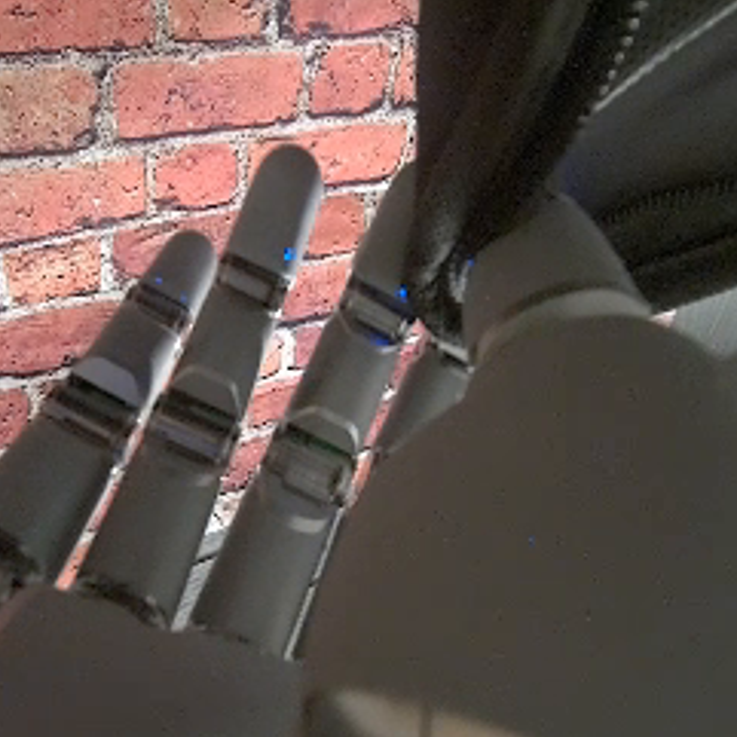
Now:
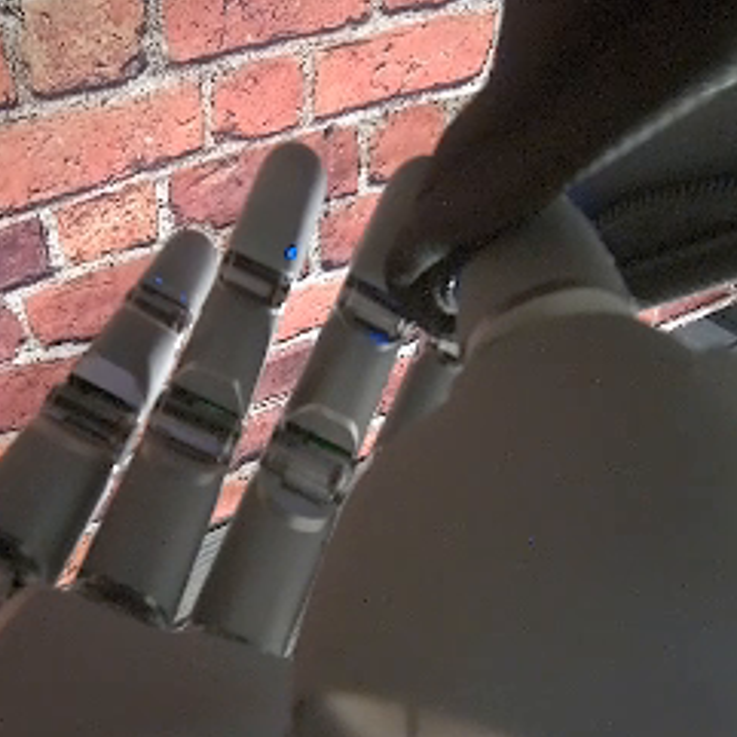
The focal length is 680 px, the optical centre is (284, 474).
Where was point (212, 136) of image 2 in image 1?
[154, 203]
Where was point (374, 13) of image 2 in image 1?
[300, 115]
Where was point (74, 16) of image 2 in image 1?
[35, 92]
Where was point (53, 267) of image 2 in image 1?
out of view
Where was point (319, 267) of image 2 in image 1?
hidden
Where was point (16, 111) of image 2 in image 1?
out of view
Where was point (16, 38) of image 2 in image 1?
out of view
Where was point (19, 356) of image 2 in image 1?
out of view
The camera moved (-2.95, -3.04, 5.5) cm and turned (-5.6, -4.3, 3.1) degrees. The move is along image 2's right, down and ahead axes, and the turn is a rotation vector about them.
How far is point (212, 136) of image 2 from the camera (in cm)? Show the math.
In image 1: (154, 203)
Lens distortion: small, but non-square pixels can throw off triangulation
Depth ≈ 56.8 cm
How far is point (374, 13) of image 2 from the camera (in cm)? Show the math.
In image 1: (300, 115)
Lens distortion: small, but non-square pixels can throw off triangulation
Depth ≈ 56.1 cm
